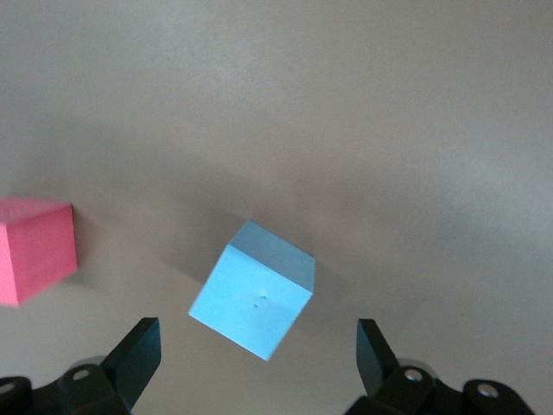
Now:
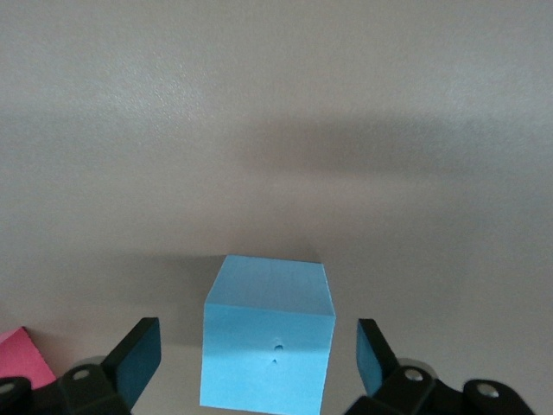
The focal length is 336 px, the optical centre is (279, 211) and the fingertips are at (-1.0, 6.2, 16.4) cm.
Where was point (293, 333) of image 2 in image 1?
[278, 292]
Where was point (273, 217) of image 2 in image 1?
[294, 208]
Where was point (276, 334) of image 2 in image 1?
[265, 287]
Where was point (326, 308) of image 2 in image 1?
[308, 285]
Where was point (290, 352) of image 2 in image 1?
[270, 304]
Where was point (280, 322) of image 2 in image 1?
[272, 280]
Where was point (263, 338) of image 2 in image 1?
[255, 286]
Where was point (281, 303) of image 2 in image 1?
[278, 268]
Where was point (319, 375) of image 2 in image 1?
[281, 330]
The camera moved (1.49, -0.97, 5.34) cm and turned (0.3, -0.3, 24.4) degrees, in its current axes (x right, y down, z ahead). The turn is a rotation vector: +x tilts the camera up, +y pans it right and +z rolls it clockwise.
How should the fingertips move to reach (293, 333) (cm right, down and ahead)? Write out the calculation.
In image 1: (278, 292)
Lens distortion: small
With the camera's turn undone = (278, 292) rotated by (-0.3, 0.3, -24.4) degrees = (314, 287)
Shift in y = 287 - 333 = -46 px
Pixels from centre = 287 - 211 = 76 px
Depth = (focal length · move down - pixels from centre · move ahead) / shift = (336 · (-0.97) - 76 · 5.34) / (-46) = (-325.92 - 405.84) / (-46) = -731.76 / (-46) = 15.9 cm
Right of the camera = (x - centre x) · depth / focal length = (293 - 279) · 15.9 / 336 = 0.7 cm
Down from the camera = (y - centre y) · depth / focal length = (333 - 211) · 15.9 / 336 = 5.8 cm
Offset = (right, down, depth) - fingertips = (0.7, 5.8, 15.9) - (-1.0, 6.2, 16.4) = (1.7, -0.4, -0.5) cm
Between the fingers? yes
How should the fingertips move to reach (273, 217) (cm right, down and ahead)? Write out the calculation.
In image 1: (294, 208)
Lens distortion: small
With the camera's turn undone = (294, 208) rotated by (-0.3, 0.3, -24.4) degrees = (293, 203)
Shift in x = 293 - 273 = 20 px
Pixels from centre = 293 - 279 = 14 px
Depth = (focal length · move right - pixels from centre · move ahead) / shift = (336 · 1.49 - 14 · 5.34) / 20 = (500.64 - 74.76) / 20 = 425.88 / 20 = 21.3 cm
Right of the camera = (x - centre x) · depth / focal length = (273 - 279) · 21.3 / 336 = -0.4 cm
Down from the camera = (y - centre y) · depth / focal length = (217 - 211) · 21.3 / 336 = 0.4 cm
Offset = (right, down, depth) - fingertips = (-0.4, 0.4, 21.3) - (-1.0, 6.2, 16.4) = (0.6, -5.8, 4.9) cm
Between the fingers? no
